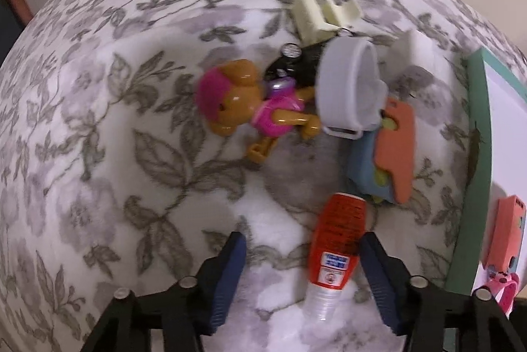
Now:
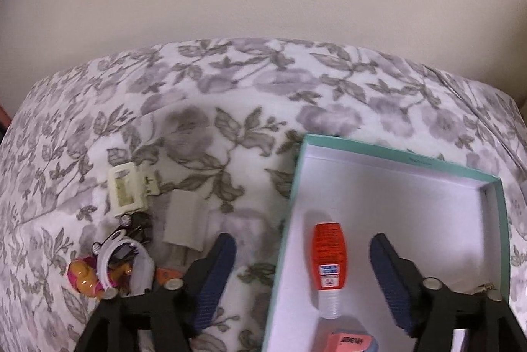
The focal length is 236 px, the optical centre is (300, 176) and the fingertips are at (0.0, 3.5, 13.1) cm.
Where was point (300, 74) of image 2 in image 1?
[444, 6]
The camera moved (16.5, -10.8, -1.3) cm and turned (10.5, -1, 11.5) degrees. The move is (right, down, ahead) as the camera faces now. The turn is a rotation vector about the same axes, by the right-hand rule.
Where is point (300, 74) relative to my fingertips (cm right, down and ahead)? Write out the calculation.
Match in image 1: (444, 6)
Lens distortion: too large to triangulate
Estimated depth ≈ 27.8 cm
Right of the camera ≈ -0.1 cm
Down from the camera ≈ -12.8 cm
From the fingertips = (right, down, depth) - fingertips = (-0.1, -12.8, 27.8) - (0.0, 3.5, 13.1) = (-0.1, -16.3, 14.7) cm
If I closed now, would that point be between the fingertips? no
